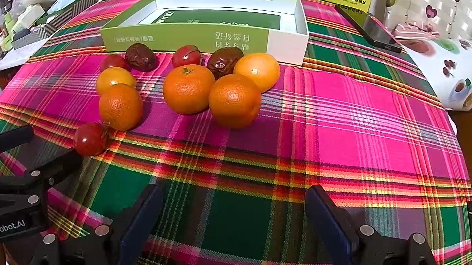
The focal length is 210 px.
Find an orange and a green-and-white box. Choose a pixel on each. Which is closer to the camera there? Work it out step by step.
Orange: pixel (233, 97), depth ≈ 12.6 cm
Green-and-white box: pixel (174, 11), depth ≈ 28.9 cm
Compare the depths: 12.6 < 28.9
Closer: orange
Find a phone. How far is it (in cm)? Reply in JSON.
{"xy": [366, 25], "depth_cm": 27.1}
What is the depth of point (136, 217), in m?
0.078
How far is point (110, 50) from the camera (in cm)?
22.0
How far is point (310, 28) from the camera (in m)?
0.256
